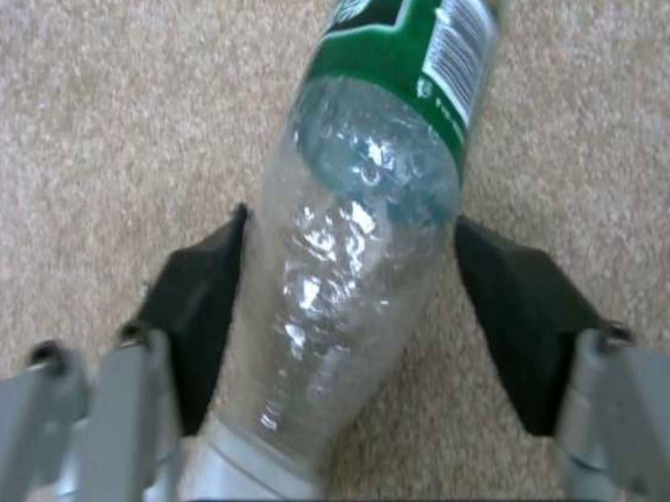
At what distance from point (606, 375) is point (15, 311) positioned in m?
0.203

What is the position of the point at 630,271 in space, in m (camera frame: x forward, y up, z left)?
(0.136, -0.005, -0.102)

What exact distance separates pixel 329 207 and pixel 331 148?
0.012 meters

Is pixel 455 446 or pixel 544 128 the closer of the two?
pixel 455 446

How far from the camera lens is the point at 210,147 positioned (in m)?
0.174

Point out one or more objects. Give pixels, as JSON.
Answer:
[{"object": "clear bottle", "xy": [371, 205]}]

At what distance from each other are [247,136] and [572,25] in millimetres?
144

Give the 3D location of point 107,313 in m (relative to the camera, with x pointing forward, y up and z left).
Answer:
(0.153, -0.019, 0.091)

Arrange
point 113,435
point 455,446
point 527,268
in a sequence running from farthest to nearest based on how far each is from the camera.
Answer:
point 455,446, point 527,268, point 113,435

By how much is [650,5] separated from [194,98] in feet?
0.665

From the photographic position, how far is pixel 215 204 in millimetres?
164

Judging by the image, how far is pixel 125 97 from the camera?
190 mm

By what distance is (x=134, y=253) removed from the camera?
160 millimetres

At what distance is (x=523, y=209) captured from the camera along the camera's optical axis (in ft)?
0.484

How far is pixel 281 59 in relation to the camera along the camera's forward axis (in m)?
0.187

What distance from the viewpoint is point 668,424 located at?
0.063 meters

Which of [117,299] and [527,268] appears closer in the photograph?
[527,268]

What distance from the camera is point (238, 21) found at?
19.9 centimetres
